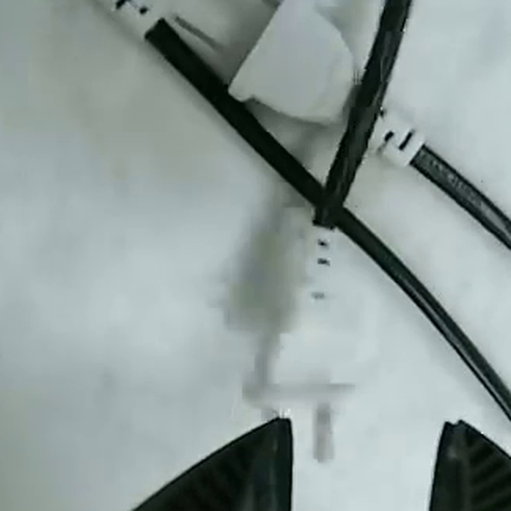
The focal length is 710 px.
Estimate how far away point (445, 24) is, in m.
0.141
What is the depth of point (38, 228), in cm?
15.6
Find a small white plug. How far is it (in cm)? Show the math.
Pixel: (301, 71)
Edges: (261, 35), (351, 91)
Span in pixels = √((351 - 261)² + (91 - 35)²) = 106 px
Physical span ≈ 2.1 cm
Distance = focal length · physical span / span in pixels = 710 · 2.1 / 106 = 14.1 cm
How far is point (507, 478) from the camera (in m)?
0.113
